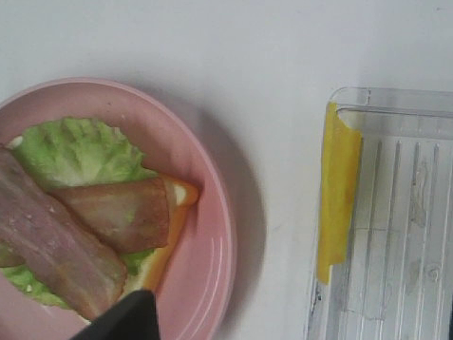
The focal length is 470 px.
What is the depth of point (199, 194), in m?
0.302
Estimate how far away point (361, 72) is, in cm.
29.5
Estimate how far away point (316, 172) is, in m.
0.298
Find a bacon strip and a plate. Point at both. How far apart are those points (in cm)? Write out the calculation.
Bacon strip: at (81, 270), depth ≈ 28.6 cm
Plate: at (193, 293), depth ≈ 30.2 cm
Gap across the image ≈ 6.6 cm
Depth gap = 30.2 − 28.6 = 1.6 cm
Straight-line distance = √(gap across the image² + depth gap²) = √(6.6² + 1.6²) = 6.8 cm
